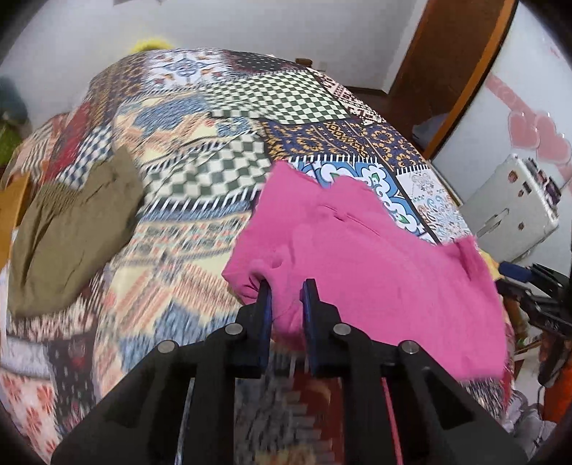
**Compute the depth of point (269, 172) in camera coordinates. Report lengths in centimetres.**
24.1cm

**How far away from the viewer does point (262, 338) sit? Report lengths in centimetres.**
7.6cm

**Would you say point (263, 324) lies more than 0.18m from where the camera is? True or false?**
false

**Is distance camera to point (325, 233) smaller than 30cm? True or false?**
true

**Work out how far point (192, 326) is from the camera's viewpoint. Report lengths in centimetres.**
13.9cm

